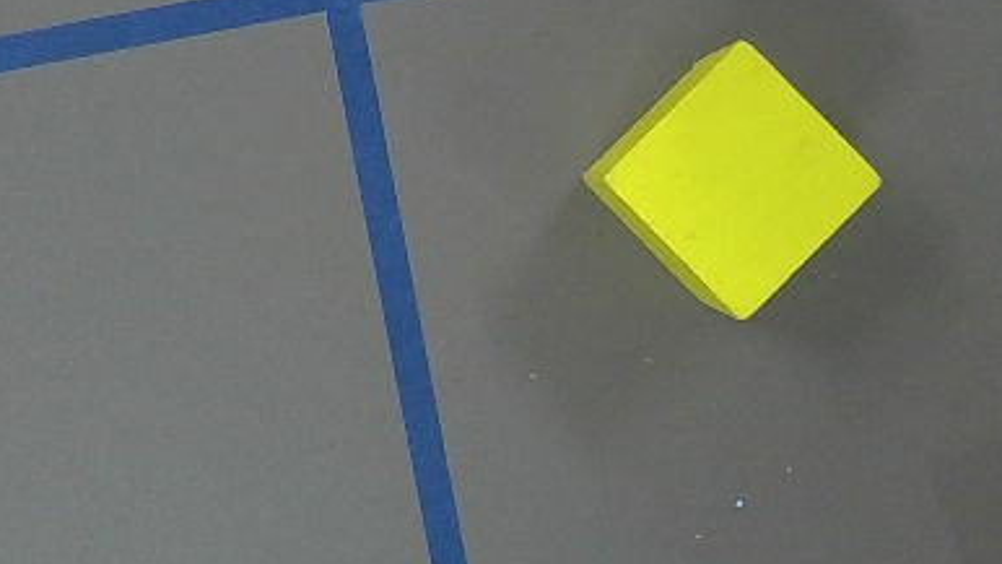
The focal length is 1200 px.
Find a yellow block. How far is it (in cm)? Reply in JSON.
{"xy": [733, 175], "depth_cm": 29.3}
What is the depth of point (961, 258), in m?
0.344
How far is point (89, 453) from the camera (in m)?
0.342
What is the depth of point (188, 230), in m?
0.341
